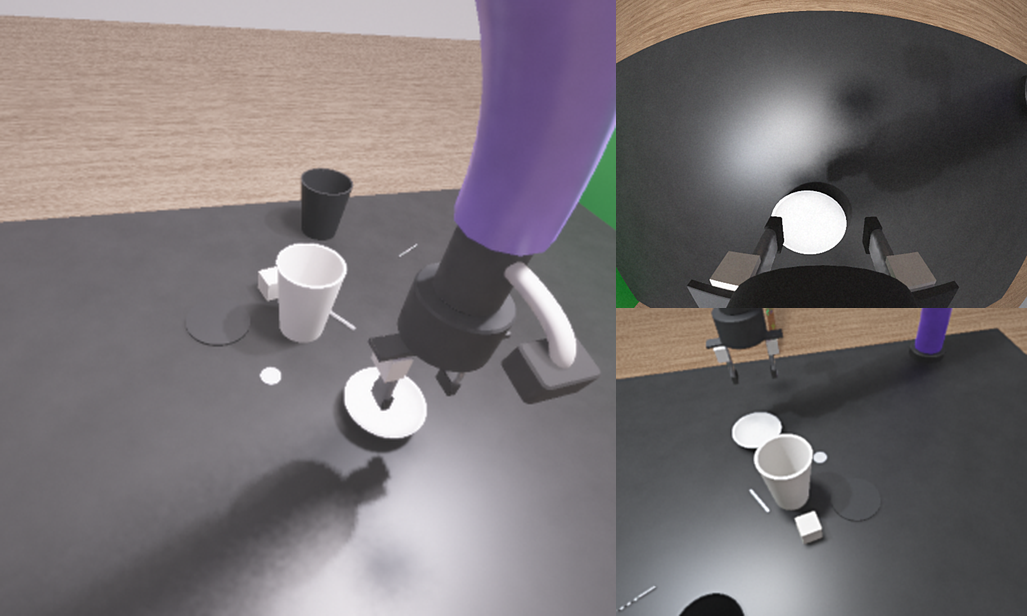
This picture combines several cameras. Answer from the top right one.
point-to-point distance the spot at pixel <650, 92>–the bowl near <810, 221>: 331mm
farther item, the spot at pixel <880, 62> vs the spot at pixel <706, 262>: the spot at pixel <706, 262>
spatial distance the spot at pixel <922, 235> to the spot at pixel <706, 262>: 383mm
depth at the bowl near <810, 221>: 255mm
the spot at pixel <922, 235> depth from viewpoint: 268mm
